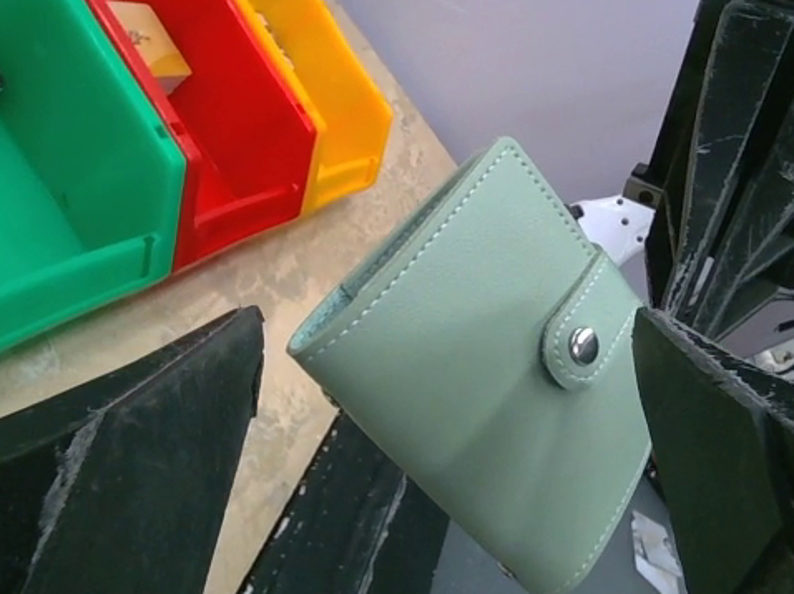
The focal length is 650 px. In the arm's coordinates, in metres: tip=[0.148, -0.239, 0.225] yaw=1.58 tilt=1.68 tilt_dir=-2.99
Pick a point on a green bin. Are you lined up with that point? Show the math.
Green bin: at (62, 178)
Where the gripper would land if lowered straight down: (444, 322)
Error right in the image ≈ -0.066 m
Error up in the image ≈ 0.164 m
Image right, in the arm's axes = (cos(yaw), sin(yaw)) = (cos(1.58), sin(1.58)) = (-0.009, 1.000)
Image up, in the arm's axes = (-sin(yaw), cos(yaw)) = (-1.000, -0.009)
Move = error right × image right + error up × image up = -0.066 × (-0.009, 1.000) + 0.164 × (-1.000, -0.009) = (-0.163, -0.067) m
New position = tip + move = (0.148, -0.239) + (-0.163, -0.067) = (-0.015, -0.306) m
Length of the move = √((-0.163)² + (-0.067)²) = 0.176 m
Lined up (within 0.02 m)? 0.176 ≥ 0.02, so no
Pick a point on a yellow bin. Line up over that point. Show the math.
Yellow bin: at (301, 37)
Where the gripper would land if lowered straight down: (444, 322)
Error right in the image ≈ -0.005 m
Error up in the image ≈ 0.408 m
Image right, in the arm's axes = (cos(yaw), sin(yaw)) = (cos(1.58), sin(1.58)) = (-0.009, 1.000)
Image up, in the arm's axes = (-sin(yaw), cos(yaw)) = (-1.000, -0.009)
Move = error right × image right + error up × image up = -0.005 × (-0.009, 1.000) + 0.408 × (-1.000, -0.009) = (-0.408, -0.009) m
New position = tip + move = (0.148, -0.239) + (-0.408, -0.009) = (-0.260, -0.248) m
Length of the move = √((-0.408)² + (-0.009)²) = 0.408 m
Lined up before the move (within 0.02 m)? 0.408 ≥ 0.02, so no
